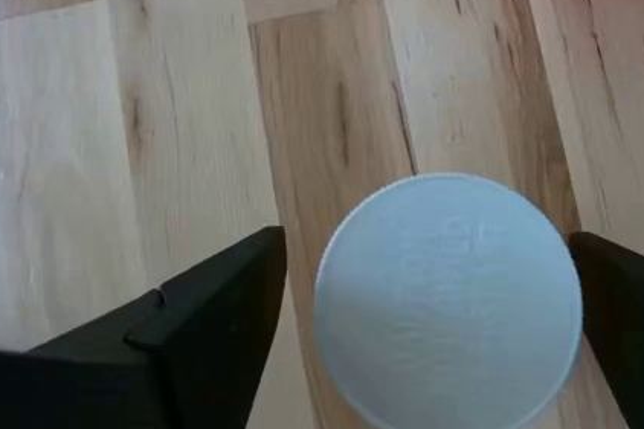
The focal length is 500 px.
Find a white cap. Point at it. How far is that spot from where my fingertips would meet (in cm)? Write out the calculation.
Where the fingertips would meet: pixel (435, 257), depth ~ 11.0 cm
White cap: pixel (449, 303), depth ~ 8.1 cm
Ahead = object depth - fingertip depth = 8.1 - 11.0 = -2.9 cm
Right of the fingertips ~ 0.0 cm
Down from the fingertips ~ 0.3 cm
Straight-line distance = sqrt(ahead**2 + right**2 + down**2) = sqrt((-2.9)**2 + 0.0**2 + 0.3**2) = 2.9 cm
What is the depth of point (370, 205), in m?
0.09
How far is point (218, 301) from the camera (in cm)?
7.3
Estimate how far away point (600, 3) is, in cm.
15.1
